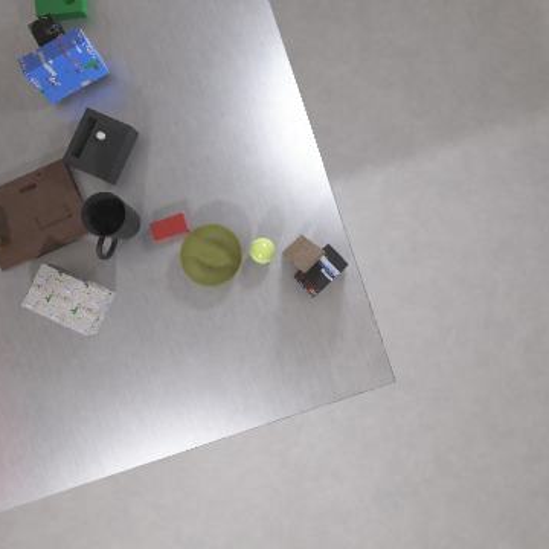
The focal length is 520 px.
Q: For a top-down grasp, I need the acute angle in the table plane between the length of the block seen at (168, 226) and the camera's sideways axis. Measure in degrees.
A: 20 deg
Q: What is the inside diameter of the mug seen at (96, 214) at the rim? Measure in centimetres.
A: 8 cm
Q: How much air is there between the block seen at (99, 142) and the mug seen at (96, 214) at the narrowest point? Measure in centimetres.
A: 4 cm
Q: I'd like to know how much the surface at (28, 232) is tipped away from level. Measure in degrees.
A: 0 deg
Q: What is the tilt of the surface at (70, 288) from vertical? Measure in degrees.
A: 90 deg
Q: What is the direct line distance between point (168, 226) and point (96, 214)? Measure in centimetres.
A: 13 cm
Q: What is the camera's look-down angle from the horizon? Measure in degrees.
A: 85 deg
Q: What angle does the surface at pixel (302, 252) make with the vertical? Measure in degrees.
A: 29 deg
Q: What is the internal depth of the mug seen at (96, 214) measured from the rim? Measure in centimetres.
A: 10 cm
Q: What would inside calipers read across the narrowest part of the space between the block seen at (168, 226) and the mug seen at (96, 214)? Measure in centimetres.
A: 2 cm
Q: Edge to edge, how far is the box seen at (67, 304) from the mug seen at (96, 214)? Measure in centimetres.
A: 5 cm
